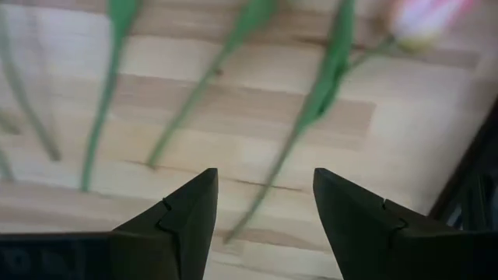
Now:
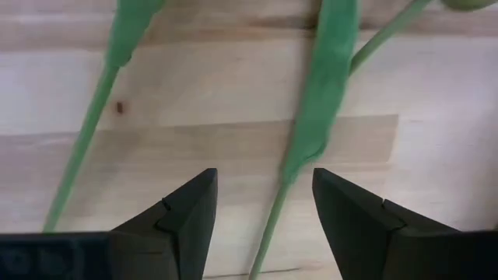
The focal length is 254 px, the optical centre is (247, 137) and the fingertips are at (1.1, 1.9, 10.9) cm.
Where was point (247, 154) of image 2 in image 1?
[277, 109]
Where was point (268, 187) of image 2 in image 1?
[285, 132]
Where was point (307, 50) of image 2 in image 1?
[324, 57]
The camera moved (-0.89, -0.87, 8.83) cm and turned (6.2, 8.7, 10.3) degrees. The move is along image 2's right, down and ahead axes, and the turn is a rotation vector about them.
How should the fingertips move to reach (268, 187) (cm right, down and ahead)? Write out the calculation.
In image 1: (285, 132)
Lens distortion: small
Corrected for the turn = (285, 132) rotated by (-6.2, -8.7, -10.3) degrees = (247, 156)
Parallax in y = 156 − 187 = -31 px
Pixels from centre = 156 − 137 = 19 px
Depth = (focal length × move down − pixels from centre × move ahead) ÷ parallax = (254 × (-0.87) − 19 × 8.83) ÷ (-31) = (-220.98 − 167.77) ÷ (-31) = -388.75 ÷ (-31) = 12.5 cm
Right of the camera = (x − centre x) × depth ÷ focal length = (268 − 247) × 12.5 ÷ 254 = 1.0 cm
Down from the camera = (y − centre y) × depth ÷ focal length = (187 − 137) × 12.5 ÷ 254 = 2.5 cm
Offset = (right, down, depth) − fingertips = (1.0, 2.5, 12.5) − (1.1, 1.9, 10.9) = (-0.1, 0.6, 1.6) cm
Between the fingers? maybe
